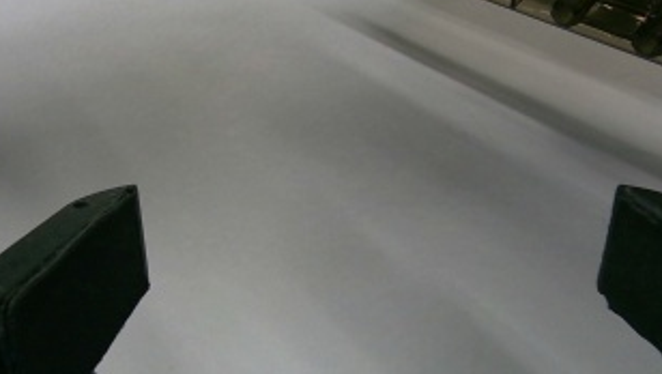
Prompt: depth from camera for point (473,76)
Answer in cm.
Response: ~20 cm.

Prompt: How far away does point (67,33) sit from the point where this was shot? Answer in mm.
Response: ~259 mm.

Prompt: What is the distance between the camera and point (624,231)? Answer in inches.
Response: ~3 in.

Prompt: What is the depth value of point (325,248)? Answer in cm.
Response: ~16 cm.

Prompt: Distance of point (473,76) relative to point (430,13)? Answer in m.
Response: ~0.05 m.

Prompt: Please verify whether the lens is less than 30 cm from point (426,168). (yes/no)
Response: Yes.

